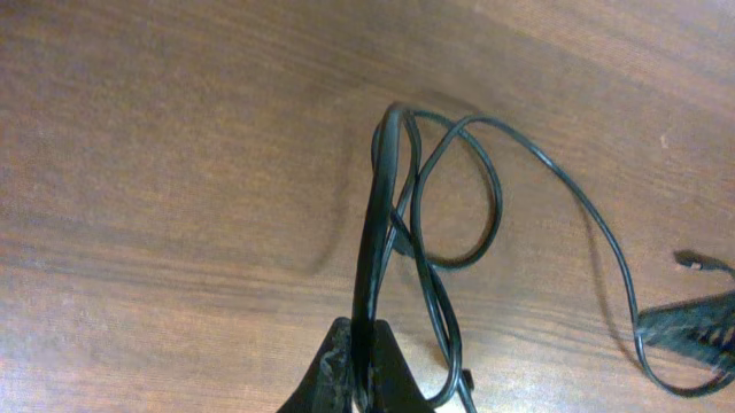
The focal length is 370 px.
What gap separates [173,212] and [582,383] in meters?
0.377

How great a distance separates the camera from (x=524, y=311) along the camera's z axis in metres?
0.325

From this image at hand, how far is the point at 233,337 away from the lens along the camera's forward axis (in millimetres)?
258

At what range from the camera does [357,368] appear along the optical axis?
0.075m

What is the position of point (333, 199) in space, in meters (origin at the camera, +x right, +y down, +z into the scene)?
(-0.026, -0.006, 0.280)

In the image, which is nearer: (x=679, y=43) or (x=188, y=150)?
(x=188, y=150)

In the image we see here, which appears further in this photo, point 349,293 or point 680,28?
point 680,28

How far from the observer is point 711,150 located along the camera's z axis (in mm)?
395

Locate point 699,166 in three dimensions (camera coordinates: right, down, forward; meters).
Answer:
(0.350, -0.043, 0.390)

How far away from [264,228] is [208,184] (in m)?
0.049

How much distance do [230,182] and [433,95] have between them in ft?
0.566

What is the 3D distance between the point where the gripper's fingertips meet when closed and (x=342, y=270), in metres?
0.187

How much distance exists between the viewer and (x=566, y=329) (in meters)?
0.338

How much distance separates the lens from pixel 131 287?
0.241 m

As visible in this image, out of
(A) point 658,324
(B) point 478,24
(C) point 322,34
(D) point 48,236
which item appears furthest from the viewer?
(A) point 658,324

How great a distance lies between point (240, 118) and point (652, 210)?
396 millimetres

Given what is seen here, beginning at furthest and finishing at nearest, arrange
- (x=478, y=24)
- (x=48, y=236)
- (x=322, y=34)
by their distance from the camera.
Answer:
1. (x=478, y=24)
2. (x=322, y=34)
3. (x=48, y=236)

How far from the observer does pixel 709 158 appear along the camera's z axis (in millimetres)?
394

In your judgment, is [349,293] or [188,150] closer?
[188,150]

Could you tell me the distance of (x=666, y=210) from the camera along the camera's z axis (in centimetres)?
37.6

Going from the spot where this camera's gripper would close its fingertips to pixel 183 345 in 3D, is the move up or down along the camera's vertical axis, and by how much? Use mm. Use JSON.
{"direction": "down", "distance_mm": 59}

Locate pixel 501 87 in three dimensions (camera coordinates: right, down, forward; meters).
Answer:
(0.115, -0.104, 0.323)

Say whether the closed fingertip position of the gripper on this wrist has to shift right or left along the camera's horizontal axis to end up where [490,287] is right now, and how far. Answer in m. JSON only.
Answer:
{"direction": "right", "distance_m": 0.105}

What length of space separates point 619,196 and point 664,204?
6.0cm

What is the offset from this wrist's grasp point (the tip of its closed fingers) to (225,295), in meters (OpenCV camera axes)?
(-0.098, 0.027, 0.162)

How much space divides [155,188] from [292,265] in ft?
0.344

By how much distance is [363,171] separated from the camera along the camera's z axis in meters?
0.287
